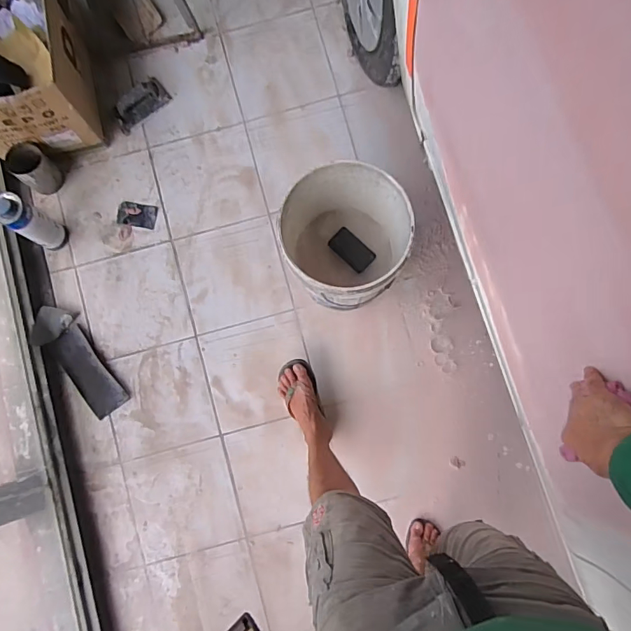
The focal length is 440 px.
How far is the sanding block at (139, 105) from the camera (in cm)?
132.0
